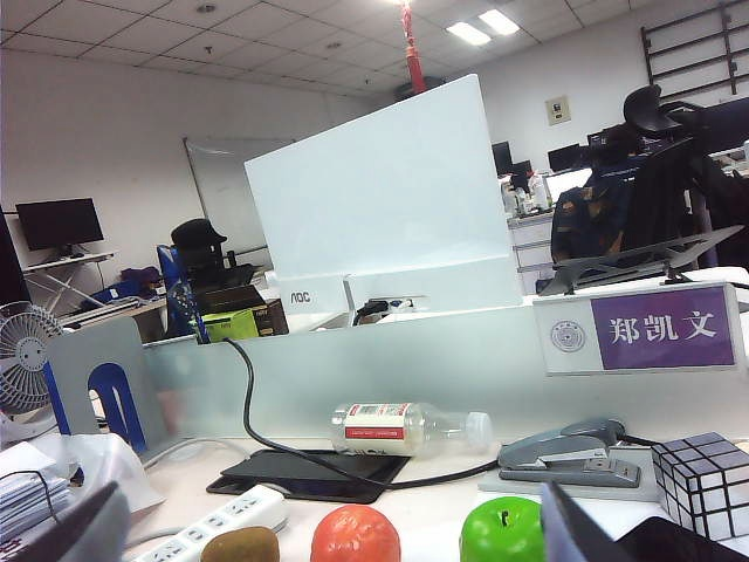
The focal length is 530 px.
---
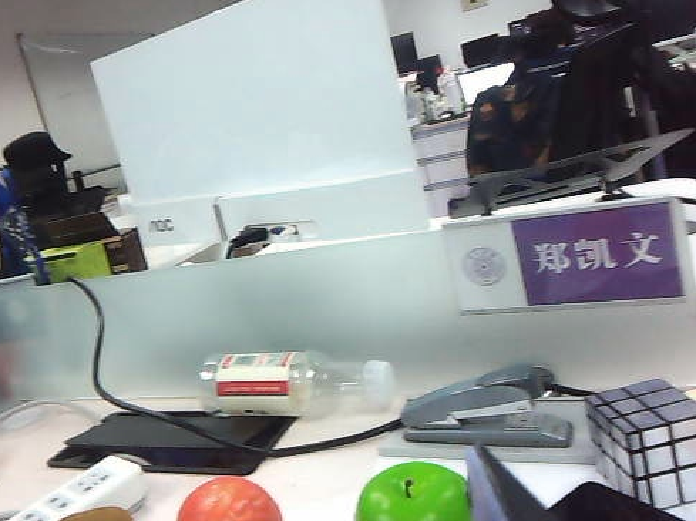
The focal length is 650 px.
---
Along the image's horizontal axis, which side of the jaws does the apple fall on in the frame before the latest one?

Right

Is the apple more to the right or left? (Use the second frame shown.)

Left

